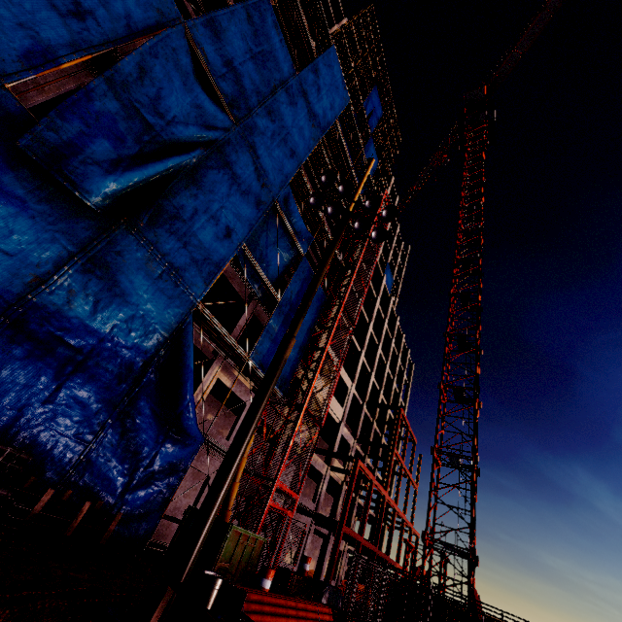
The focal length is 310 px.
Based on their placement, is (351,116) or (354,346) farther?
(354,346)

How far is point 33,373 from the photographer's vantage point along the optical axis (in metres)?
8.28

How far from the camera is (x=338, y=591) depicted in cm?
1602

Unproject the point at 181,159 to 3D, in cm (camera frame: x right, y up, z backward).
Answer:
(-490, 570, -1173)

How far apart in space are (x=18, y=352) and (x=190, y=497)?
15316mm

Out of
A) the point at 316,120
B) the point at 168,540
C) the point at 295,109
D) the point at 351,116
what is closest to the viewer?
the point at 168,540

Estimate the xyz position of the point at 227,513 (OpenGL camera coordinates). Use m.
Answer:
(-3.21, -7.83, -12.02)

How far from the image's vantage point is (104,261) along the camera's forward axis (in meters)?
9.82

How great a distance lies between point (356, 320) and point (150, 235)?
1649cm

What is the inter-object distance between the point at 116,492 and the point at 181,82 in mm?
14815

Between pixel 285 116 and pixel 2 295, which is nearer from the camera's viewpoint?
pixel 2 295

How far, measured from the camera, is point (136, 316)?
10.7 m

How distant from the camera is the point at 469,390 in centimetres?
2288

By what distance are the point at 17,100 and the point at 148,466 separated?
448 inches

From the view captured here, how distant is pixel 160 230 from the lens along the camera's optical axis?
37.7 feet

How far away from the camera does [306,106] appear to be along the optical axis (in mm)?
20578

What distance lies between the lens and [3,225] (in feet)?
25.7

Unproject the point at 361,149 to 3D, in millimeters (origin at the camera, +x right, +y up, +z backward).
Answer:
(4765, 15406, -29609)

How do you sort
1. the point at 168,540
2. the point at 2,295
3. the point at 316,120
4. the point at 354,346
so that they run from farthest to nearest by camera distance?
the point at 354,346 > the point at 316,120 > the point at 168,540 > the point at 2,295

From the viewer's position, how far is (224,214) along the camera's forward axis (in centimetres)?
1421

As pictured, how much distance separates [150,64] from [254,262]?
846cm

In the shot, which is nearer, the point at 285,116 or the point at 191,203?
the point at 191,203

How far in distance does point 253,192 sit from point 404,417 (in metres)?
27.2
